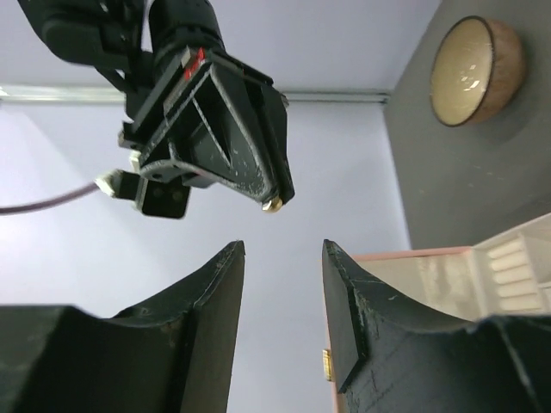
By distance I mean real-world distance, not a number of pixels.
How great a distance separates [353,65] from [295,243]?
0.435m

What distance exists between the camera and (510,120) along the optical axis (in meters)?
0.420

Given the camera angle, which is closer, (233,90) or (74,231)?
(233,90)

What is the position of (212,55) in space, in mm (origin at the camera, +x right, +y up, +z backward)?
(-38, 86, -190)

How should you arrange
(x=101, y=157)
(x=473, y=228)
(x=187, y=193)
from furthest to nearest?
(x=101, y=157) > (x=473, y=228) > (x=187, y=193)

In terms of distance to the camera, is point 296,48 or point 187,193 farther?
point 296,48

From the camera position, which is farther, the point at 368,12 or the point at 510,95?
the point at 368,12

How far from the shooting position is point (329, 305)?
5.04 inches

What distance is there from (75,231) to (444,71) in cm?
74.4

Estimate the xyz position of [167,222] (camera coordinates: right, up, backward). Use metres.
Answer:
(-0.242, -0.033, -0.724)

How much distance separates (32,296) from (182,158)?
0.645m

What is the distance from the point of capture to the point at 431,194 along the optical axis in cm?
61.2

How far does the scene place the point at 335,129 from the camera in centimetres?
84.1

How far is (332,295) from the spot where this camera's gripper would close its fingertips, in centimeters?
3.9

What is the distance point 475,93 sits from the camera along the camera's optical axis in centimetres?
44.4

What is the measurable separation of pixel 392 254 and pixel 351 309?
0.335 meters

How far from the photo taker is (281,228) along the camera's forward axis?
2.399 ft

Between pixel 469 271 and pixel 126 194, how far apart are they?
0.366 m

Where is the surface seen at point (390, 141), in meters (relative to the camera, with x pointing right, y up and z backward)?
(0.262, 0.155, -0.795)

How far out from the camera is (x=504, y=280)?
34.4cm

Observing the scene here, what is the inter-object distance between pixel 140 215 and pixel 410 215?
57.2 cm

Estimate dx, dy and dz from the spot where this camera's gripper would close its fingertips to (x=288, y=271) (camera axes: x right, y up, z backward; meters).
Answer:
(0.018, -0.114, -0.546)

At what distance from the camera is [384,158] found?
0.814 m

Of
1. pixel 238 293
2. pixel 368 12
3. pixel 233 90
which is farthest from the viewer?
pixel 368 12

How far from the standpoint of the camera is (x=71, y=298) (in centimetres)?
65.4

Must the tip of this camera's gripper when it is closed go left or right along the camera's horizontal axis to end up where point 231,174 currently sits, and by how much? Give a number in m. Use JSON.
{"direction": "left", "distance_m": 0.028}

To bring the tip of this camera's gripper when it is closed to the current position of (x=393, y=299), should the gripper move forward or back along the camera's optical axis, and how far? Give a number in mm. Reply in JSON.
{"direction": "back", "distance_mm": 67}
